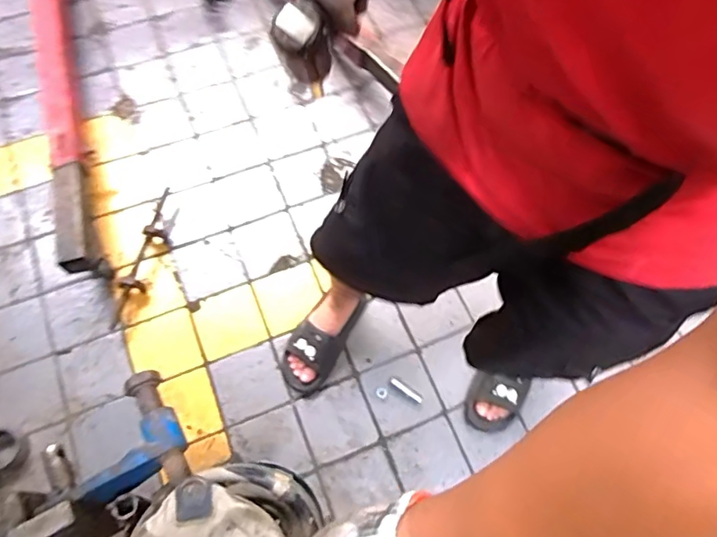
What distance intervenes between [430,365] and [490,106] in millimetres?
892

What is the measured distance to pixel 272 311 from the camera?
1.297 meters

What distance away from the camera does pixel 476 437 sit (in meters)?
1.181

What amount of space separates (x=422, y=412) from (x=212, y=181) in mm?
796

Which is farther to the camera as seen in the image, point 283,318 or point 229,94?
point 229,94

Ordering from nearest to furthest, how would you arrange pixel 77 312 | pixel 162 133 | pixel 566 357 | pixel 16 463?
pixel 566 357 < pixel 16 463 < pixel 77 312 < pixel 162 133

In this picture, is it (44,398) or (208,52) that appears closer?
(44,398)

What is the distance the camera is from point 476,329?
2.778 feet

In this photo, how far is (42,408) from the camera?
1.219 m

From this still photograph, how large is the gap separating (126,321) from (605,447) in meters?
1.209

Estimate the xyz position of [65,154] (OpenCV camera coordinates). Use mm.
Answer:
(-699, -272, 1303)

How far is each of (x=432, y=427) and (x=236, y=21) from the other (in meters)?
1.290

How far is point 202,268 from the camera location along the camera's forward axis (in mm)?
1334

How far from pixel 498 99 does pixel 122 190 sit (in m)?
1.225

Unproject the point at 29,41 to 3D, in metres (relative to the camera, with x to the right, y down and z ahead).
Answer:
(-0.967, -0.669, 1.605)

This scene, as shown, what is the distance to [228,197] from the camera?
4.623ft

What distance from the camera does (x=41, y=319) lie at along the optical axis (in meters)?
1.278

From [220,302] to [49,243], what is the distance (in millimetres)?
467

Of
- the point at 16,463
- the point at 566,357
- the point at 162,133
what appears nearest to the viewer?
the point at 566,357

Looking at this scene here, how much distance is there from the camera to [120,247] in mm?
1315

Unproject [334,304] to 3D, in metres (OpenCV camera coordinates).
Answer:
(-0.051, 0.077, 1.163)

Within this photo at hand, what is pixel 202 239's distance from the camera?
136.1 cm

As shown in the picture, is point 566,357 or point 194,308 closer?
point 566,357
